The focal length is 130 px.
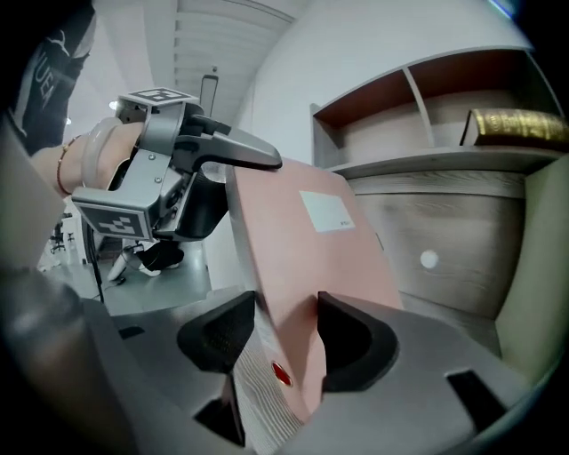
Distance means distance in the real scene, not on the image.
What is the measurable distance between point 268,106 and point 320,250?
135.7 cm

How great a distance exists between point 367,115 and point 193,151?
0.505 meters

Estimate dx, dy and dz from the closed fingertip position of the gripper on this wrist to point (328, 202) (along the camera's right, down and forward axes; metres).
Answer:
(0.055, -0.081, 0.036)

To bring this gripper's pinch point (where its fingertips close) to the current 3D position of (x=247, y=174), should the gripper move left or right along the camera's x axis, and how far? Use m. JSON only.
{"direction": "left", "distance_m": 0.029}

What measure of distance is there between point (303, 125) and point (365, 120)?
1.200ft

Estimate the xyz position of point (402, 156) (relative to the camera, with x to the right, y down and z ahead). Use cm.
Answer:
(22.0, -13.4, 18.7)

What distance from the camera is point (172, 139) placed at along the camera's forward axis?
0.070 m

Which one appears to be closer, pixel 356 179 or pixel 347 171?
pixel 347 171

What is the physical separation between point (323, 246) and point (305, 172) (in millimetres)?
100

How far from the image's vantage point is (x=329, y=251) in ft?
0.387

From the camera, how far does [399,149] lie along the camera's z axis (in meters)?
0.271

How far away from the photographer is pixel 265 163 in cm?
12.6

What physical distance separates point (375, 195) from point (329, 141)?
0.241 m

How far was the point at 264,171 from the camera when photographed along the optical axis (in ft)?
0.433

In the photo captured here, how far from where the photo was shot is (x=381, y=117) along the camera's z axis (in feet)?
0.933

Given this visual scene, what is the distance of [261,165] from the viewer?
0.421ft

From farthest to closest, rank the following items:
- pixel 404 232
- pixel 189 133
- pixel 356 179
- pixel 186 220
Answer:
pixel 356 179, pixel 404 232, pixel 186 220, pixel 189 133

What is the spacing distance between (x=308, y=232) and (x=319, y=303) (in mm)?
64

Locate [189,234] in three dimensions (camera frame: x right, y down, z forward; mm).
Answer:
(-97, 6, 119)

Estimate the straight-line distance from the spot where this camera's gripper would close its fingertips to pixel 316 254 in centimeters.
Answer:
4.6

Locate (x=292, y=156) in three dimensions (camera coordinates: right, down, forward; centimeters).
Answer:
(3.8, -40.4, 70.9)

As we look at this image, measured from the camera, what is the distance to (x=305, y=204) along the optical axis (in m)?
0.137

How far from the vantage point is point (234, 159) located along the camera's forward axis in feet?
0.368

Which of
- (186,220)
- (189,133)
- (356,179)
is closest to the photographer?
(189,133)

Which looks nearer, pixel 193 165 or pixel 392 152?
pixel 193 165

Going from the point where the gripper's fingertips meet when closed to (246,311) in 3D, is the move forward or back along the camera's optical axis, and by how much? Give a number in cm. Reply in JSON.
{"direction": "back", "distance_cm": 2.3}

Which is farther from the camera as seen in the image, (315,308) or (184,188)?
(184,188)
